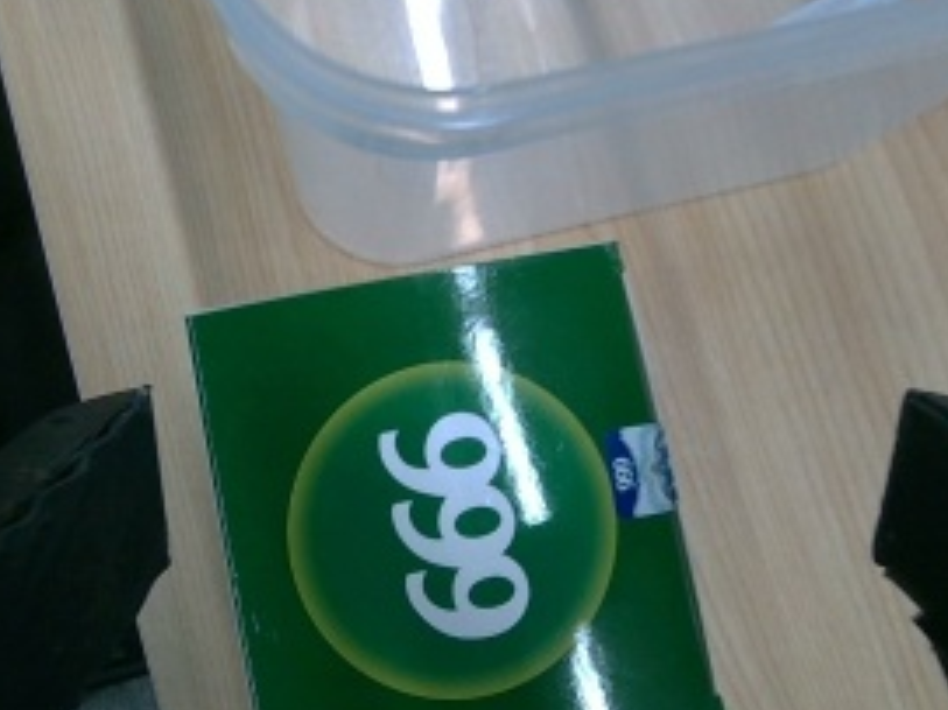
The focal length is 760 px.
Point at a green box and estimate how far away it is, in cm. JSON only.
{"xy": [470, 603], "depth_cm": 12.3}
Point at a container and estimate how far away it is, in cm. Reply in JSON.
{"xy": [526, 92], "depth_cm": 11.4}
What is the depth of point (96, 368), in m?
0.196
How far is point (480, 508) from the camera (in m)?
0.125
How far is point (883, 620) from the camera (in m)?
0.215
